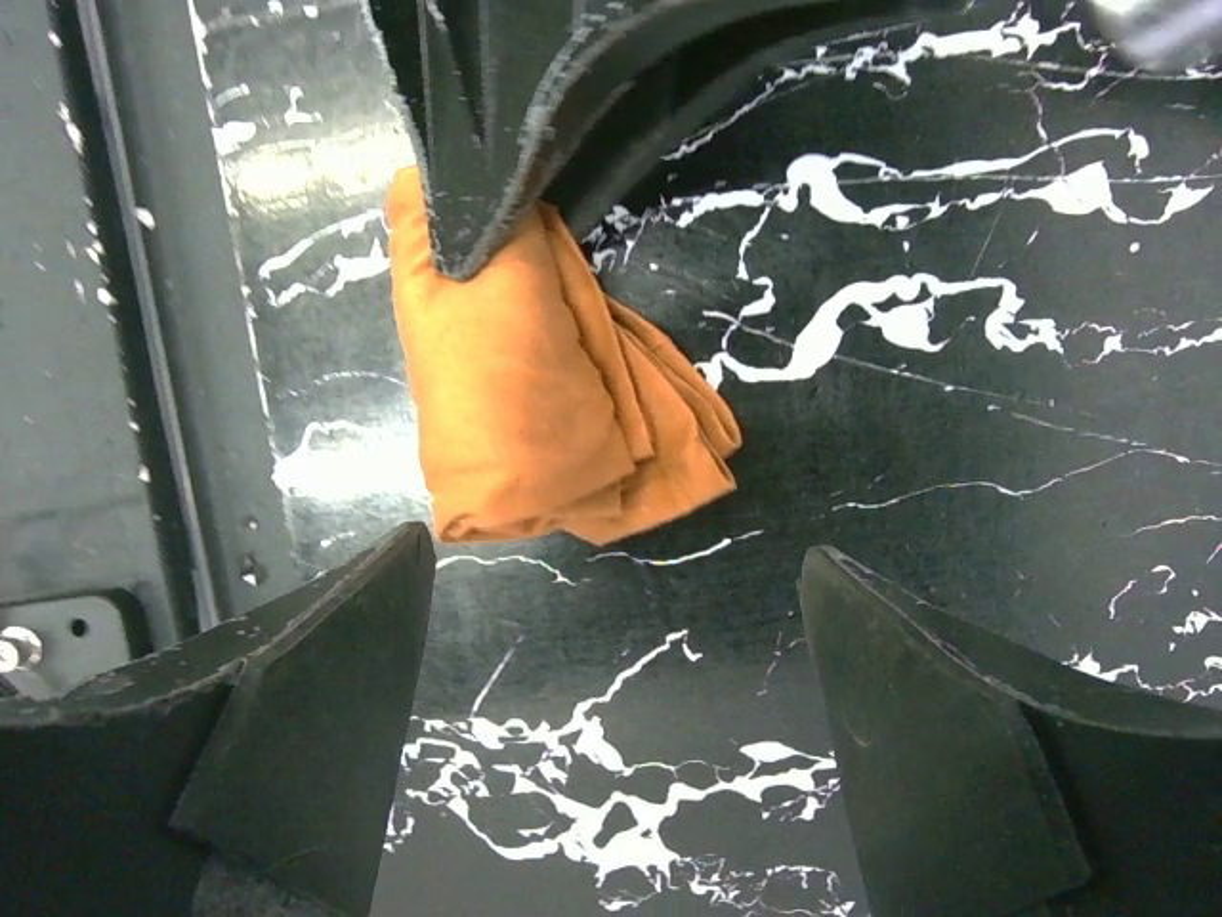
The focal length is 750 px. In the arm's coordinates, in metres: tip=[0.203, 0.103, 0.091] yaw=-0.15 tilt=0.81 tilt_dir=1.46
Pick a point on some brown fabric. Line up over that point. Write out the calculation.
Brown fabric: pixel (566, 419)
Where the gripper would land: (622, 521)
Gap right in the image ~ -0.013 m
Gap up in the image ~ 0.028 m
Image right, in the arm's axes = (cos(yaw), sin(yaw)) = (cos(-0.15), sin(-0.15)) = (0.989, -0.149)
Image up, in the arm's axes = (-sin(yaw), cos(yaw)) = (0.149, 0.989)
Move = gap right * image right + gap up * image up = -0.013 * (0.989, -0.149) + 0.028 * (0.149, 0.989) = (-0.009, 0.030) m
Goal = tip + move = (0.203, 0.103) + (-0.009, 0.030) = (0.194, 0.133) m
Distance to move = sqrt((-0.009)**2 + 0.030**2) = 0.031 m
Already lined up (within 0.02 m)? 0.031 >= 0.02, so no
